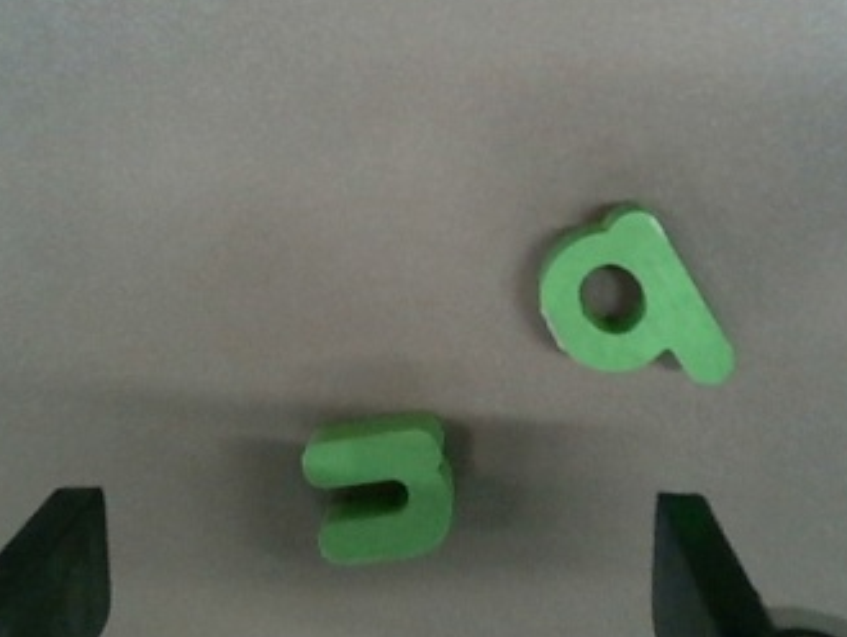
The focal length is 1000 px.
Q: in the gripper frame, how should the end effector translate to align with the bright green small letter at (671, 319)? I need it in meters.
0.048 right and 0.039 up
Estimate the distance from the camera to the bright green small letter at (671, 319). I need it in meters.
0.162
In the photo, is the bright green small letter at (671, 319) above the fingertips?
yes
